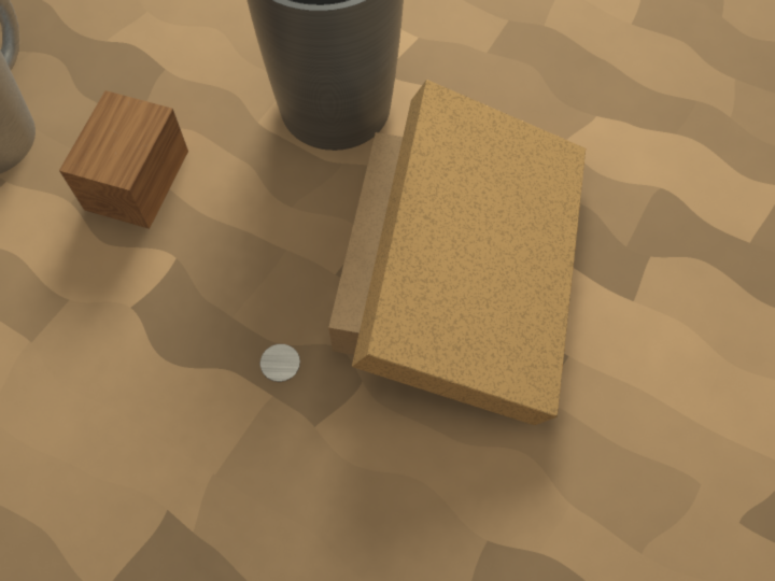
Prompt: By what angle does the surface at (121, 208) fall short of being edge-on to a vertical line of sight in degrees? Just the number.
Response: 0

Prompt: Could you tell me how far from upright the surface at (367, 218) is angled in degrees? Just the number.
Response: 90

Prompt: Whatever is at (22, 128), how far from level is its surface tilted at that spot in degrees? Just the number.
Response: 85

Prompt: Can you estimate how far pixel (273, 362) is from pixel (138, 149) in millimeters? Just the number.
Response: 142

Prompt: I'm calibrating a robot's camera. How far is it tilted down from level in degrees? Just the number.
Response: 64

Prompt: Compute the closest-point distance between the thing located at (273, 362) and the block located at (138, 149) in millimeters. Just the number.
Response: 107

